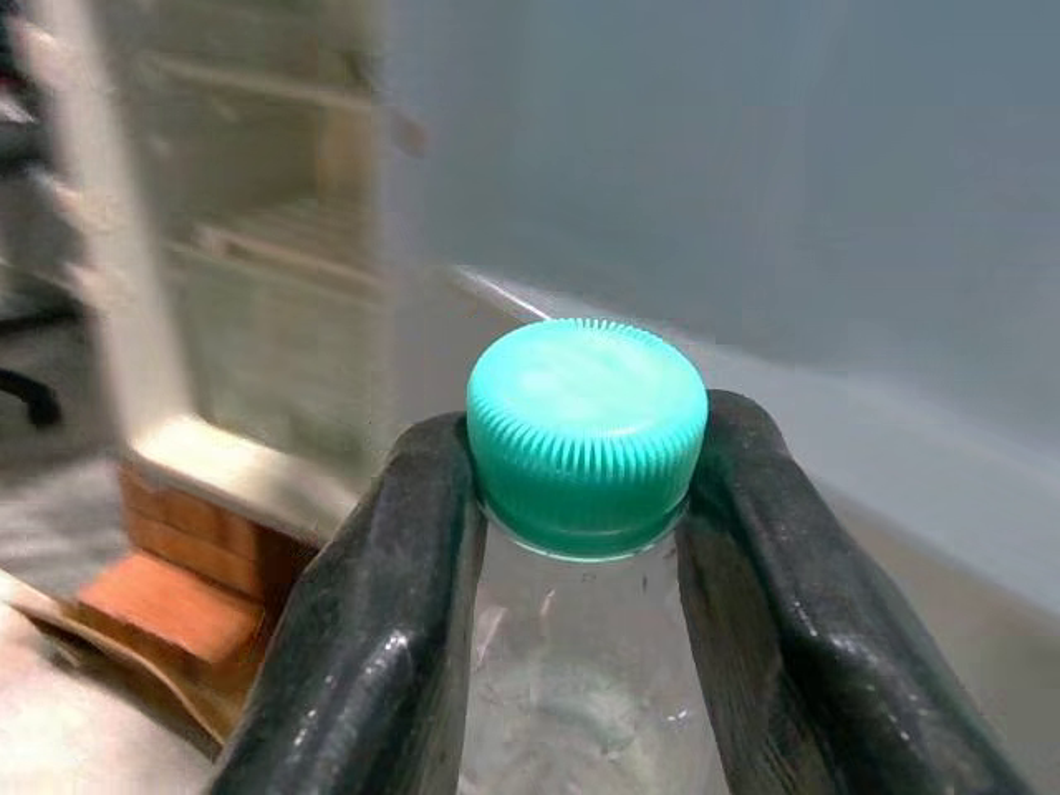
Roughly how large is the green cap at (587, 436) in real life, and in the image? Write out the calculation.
Physical span ≈ 3.1 cm
Edges: (587, 320), (587, 558)
Span in pixels = 558 - 320 = 238 px
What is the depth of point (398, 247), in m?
0.318
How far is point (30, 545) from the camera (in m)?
0.886
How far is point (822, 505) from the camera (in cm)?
6.7
